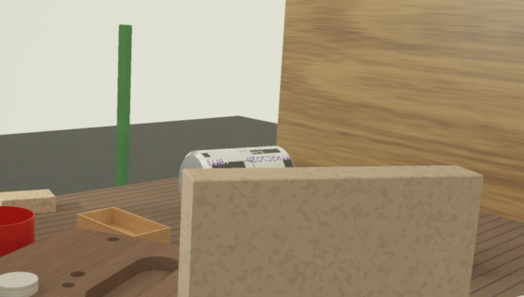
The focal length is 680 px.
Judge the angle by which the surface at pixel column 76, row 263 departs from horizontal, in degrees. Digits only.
0
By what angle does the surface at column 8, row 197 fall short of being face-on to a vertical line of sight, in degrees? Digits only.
1
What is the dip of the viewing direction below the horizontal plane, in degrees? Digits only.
11
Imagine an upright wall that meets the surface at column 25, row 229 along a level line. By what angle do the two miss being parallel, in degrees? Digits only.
0
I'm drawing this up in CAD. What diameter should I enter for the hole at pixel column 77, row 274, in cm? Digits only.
1.1
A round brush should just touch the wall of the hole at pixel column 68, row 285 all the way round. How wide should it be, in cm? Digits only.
0.9
